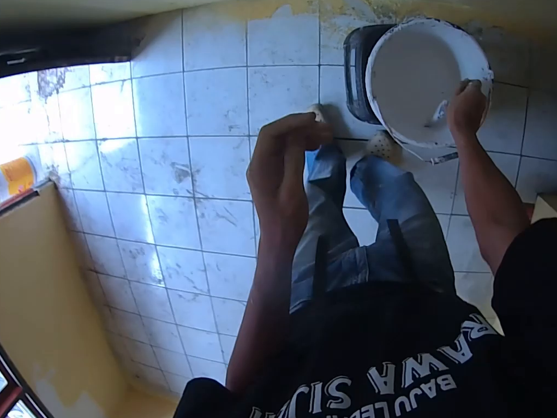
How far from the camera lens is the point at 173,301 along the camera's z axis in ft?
6.624

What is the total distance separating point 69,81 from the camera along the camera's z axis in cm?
158.8

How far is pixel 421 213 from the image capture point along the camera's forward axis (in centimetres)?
72.0

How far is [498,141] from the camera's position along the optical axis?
4.004 feet

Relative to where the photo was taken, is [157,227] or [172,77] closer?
[172,77]

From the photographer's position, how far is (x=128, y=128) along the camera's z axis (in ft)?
5.290

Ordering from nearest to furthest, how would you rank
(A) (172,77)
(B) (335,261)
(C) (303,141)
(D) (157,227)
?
(C) (303,141), (B) (335,261), (A) (172,77), (D) (157,227)

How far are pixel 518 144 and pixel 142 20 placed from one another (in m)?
1.825

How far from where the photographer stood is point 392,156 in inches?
51.22

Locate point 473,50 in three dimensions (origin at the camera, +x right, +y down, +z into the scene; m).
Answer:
(0.413, -0.341, 0.567)

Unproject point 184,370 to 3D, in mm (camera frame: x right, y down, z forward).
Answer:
(-740, 1237, 2292)

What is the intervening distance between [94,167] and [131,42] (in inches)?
29.31

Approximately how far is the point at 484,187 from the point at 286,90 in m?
1.059

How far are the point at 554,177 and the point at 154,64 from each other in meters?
1.988

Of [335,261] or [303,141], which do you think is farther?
[335,261]

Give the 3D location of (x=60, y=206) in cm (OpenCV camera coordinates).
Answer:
(-150.9, -1.8, 195.6)

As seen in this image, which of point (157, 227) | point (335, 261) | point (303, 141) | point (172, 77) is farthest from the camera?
point (157, 227)

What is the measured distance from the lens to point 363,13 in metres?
1.120

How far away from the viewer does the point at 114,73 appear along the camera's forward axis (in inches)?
58.84

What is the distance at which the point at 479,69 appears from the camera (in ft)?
1.958

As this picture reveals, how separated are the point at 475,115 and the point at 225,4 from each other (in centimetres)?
115.2

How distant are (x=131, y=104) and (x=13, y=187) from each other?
1.164 metres

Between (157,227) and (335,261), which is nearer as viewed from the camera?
(335,261)
